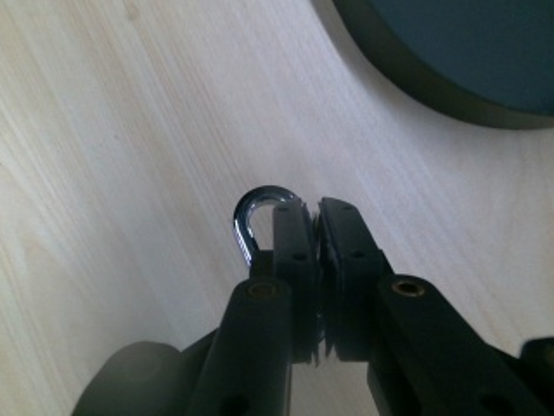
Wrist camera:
What depth would a depth sensor at the camera report for the surface at x=381, y=113 in metres?
=> about 0.142 m
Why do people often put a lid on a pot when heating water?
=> A lid keeps heat in, so the water boils sooner.
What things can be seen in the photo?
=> a gripper, a curved shiny metal object, a dark round-edged object, a light wood surface
How far are the wooden table near x=68, y=156 and the surface at x=324, y=371 from each other in metres?
=> about 0.132 m
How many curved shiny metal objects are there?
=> one
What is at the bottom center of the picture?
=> a black robot gripper
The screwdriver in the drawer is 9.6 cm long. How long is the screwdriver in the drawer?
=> 9.6 cm
